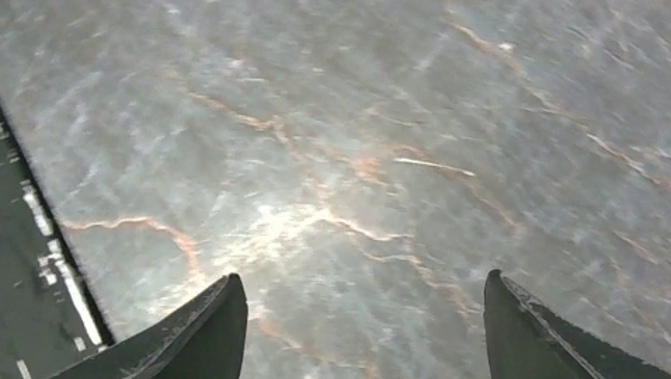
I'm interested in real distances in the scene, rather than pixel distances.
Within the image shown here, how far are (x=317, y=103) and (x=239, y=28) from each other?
0.175 ft

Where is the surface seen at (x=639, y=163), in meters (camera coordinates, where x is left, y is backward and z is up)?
(-0.121, -0.235, 0.010)

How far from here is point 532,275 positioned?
23.6 centimetres

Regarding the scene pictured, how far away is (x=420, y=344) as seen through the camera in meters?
0.241

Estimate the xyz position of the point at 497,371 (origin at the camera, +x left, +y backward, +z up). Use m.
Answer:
(-0.035, -0.129, -0.040)

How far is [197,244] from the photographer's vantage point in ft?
0.888

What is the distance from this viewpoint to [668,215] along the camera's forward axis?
0.229 meters

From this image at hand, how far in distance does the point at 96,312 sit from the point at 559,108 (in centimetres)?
22.0

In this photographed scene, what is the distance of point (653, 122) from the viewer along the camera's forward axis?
9.30 inches

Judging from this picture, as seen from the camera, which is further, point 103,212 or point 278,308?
point 103,212

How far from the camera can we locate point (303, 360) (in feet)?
0.822

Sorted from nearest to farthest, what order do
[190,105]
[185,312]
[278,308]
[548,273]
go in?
[185,312], [548,273], [278,308], [190,105]

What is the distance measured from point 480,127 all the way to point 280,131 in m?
0.087

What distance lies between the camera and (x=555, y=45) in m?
0.251

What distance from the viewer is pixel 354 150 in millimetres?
262

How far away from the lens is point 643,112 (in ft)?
0.780

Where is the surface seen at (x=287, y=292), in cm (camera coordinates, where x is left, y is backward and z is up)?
(2.0, -25.7, -4.4)

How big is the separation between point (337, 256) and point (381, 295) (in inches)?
0.98

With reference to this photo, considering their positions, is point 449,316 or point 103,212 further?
point 103,212

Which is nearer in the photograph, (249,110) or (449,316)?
(449,316)

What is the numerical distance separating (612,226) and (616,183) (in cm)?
1.8

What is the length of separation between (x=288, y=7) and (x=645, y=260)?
0.613 ft

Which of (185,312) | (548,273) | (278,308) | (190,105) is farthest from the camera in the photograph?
(190,105)
